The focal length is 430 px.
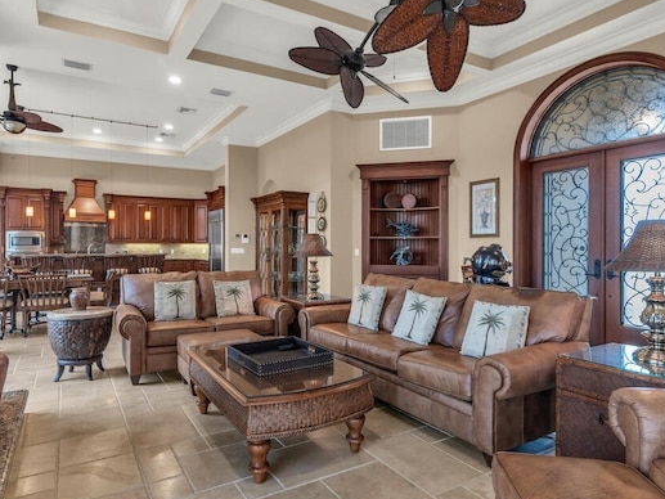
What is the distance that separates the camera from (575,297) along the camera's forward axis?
9.64 ft

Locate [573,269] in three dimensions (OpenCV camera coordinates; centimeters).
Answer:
(262, 22, 489)

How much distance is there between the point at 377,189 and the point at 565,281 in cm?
272

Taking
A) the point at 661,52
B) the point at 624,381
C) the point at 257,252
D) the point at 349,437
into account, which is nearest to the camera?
the point at 624,381

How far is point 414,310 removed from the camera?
3547 millimetres

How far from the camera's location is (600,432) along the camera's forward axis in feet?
7.11

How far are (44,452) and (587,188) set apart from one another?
5347mm

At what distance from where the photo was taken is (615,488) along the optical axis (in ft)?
4.66

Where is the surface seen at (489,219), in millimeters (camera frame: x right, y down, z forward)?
(1949, -379, 5514)

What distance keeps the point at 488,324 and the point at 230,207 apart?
6097 mm

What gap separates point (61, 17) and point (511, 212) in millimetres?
5266

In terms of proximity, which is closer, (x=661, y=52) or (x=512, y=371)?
(x=512, y=371)

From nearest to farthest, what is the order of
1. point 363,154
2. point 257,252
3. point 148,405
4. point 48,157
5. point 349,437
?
point 349,437, point 148,405, point 363,154, point 257,252, point 48,157

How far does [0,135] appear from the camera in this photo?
26.4 feet

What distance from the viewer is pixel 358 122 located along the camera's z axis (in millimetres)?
6253

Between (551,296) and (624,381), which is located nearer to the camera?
(624,381)

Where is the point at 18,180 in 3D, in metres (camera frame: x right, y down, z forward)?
(-6.91, -1.52, 9.08)

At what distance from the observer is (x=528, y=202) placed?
5.24 meters

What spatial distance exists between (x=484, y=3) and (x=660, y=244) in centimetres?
154

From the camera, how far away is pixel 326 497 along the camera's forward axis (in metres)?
2.17

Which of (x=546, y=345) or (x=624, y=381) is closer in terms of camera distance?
(x=624, y=381)

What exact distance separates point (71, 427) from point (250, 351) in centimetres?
132

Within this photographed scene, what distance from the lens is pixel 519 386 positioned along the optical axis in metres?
2.43
